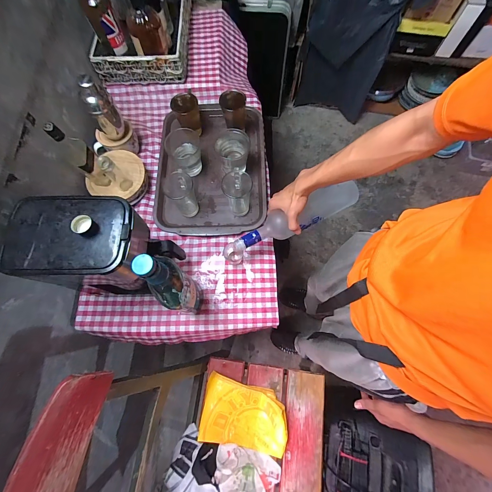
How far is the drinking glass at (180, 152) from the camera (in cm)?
69.0
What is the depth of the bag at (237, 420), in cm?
73.1
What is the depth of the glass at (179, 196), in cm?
63.5
